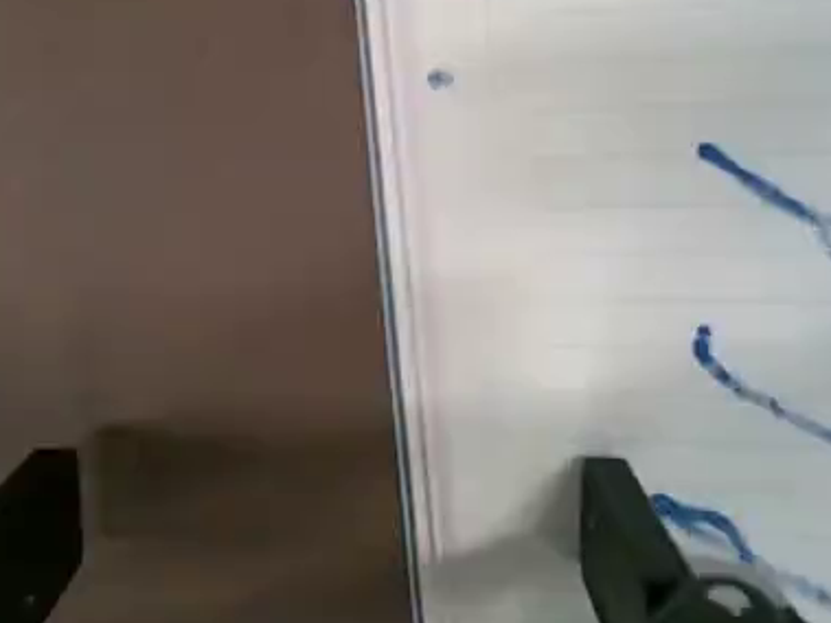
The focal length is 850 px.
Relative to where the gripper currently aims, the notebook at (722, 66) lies 64 millimetres right and 72 millimetres up.
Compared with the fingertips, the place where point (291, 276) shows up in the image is higher.
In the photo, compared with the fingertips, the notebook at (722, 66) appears higher.
